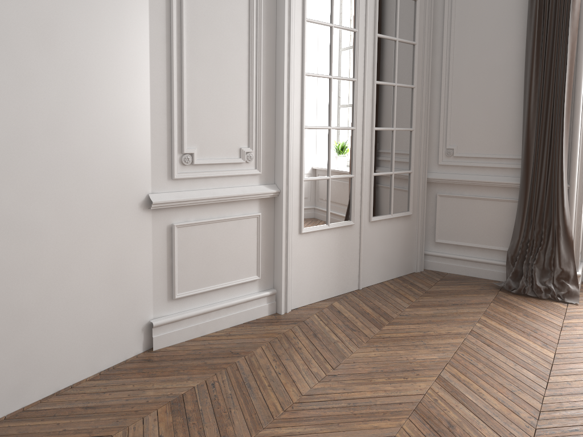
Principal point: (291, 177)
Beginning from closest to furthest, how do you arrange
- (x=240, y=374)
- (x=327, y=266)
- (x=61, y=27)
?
(x=61, y=27), (x=240, y=374), (x=327, y=266)

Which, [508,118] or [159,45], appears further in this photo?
[508,118]

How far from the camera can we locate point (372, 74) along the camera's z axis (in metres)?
3.59

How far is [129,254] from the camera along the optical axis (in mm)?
2484

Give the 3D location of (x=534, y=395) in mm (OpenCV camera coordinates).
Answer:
(1072, 959, 2217)

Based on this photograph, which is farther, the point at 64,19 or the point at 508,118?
the point at 508,118

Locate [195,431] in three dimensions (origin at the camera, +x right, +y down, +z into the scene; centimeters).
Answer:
(-37, 97, 192)

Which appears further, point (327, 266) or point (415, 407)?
point (327, 266)

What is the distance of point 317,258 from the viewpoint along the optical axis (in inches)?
132

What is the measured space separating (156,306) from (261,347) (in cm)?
59

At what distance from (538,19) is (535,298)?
6.53ft

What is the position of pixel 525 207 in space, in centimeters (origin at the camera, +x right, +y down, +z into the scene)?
(172, 22, 370)

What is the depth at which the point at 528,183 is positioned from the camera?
3683 mm

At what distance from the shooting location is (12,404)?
6.65ft

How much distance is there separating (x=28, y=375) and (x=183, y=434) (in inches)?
28.3

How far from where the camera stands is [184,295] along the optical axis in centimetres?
274

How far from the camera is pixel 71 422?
1.97m

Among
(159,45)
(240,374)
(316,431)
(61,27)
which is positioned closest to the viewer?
(316,431)

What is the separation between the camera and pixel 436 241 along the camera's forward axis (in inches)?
165

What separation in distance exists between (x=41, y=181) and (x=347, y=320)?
1.90 meters

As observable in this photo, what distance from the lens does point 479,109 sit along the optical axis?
13.0 ft

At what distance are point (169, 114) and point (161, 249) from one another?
0.71 m

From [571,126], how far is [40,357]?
141 inches
